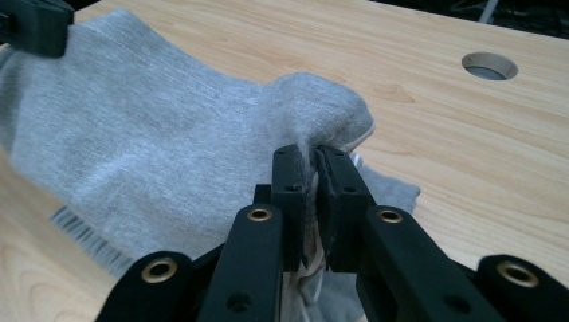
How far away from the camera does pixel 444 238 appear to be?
0.599 feet

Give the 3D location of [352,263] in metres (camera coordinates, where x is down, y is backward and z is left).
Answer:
(0.028, -0.080, -0.019)

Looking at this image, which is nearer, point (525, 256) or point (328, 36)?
point (525, 256)

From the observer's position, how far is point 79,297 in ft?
0.579

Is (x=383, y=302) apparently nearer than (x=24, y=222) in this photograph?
Yes

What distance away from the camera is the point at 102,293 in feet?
0.581

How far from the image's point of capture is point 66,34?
13.7 cm

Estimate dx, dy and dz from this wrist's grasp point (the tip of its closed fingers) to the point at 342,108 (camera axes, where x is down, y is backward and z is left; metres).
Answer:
(-0.027, 0.000, -0.014)

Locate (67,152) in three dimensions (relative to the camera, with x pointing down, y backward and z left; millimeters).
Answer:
(-4, -133, 100)

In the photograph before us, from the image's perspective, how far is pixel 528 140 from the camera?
227 millimetres

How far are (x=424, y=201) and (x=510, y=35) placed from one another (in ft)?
0.844

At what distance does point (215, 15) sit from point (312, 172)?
14.98 inches

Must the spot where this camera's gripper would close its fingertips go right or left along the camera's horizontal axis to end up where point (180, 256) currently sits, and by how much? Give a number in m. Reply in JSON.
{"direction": "left", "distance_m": 0.030}

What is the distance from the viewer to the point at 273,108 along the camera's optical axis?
12.3cm

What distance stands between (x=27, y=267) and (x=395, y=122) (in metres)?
0.289

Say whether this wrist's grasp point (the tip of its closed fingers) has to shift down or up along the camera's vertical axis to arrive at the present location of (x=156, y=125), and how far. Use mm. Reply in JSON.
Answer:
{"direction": "up", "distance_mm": 23}

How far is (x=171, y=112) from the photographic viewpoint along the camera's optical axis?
0.142 metres

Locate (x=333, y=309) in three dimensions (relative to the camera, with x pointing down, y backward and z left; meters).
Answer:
(0.078, -0.152, -0.026)

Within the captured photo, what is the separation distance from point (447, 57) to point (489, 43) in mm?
55

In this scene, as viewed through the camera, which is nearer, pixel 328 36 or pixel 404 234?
pixel 404 234

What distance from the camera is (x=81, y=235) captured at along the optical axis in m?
0.196

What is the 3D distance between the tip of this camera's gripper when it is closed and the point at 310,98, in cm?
3.1

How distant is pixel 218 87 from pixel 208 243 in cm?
7.7

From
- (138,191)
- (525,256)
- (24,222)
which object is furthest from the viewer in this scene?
(24,222)

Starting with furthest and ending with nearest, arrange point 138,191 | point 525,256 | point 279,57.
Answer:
point 279,57 → point 525,256 → point 138,191

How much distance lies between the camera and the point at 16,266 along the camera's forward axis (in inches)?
7.56

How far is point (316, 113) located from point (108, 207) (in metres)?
0.095
